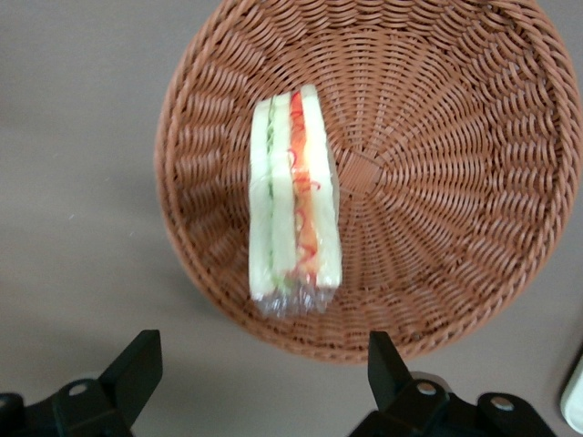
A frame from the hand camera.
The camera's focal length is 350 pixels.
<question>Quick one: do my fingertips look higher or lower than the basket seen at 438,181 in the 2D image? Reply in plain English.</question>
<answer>The fingertips are lower in the 2D image.</answer>
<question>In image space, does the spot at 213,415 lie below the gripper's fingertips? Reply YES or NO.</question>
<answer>YES.</answer>
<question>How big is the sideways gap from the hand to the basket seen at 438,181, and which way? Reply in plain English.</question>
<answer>The left/right displacement of the basket seen at 438,181 relative to the tool tip is 0.128 meters right.</answer>
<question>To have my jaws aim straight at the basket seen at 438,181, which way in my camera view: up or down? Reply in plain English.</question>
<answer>The gripper, to aim squarely at the basket seen at 438,181, must move in the image up.</answer>
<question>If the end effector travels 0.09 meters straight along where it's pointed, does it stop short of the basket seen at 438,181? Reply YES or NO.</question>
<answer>YES</answer>
